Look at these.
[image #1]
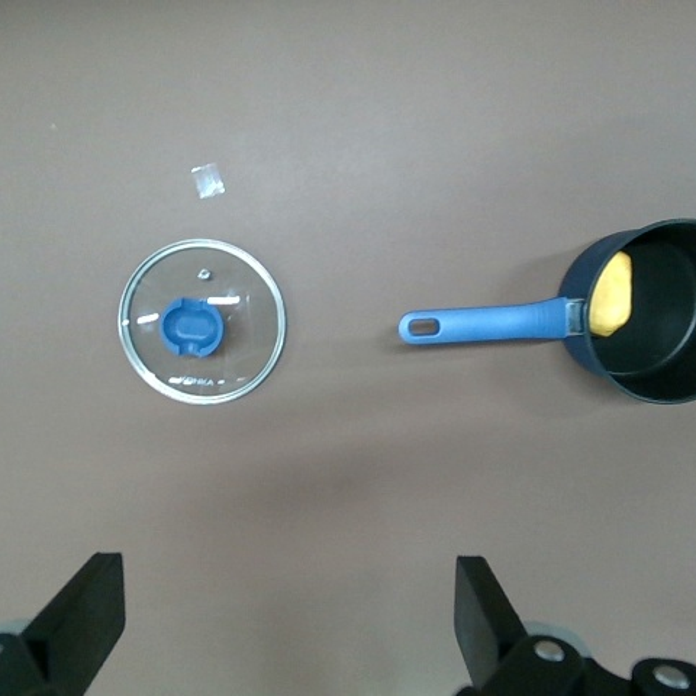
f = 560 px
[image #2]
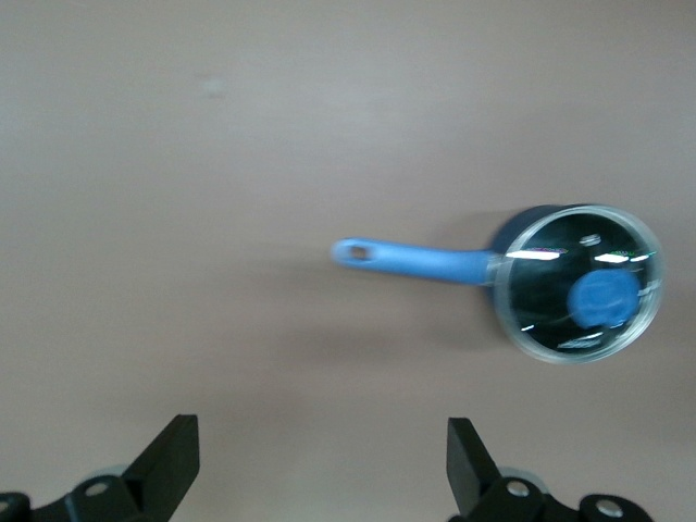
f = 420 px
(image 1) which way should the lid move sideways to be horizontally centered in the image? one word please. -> right
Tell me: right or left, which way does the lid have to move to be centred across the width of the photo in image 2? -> left
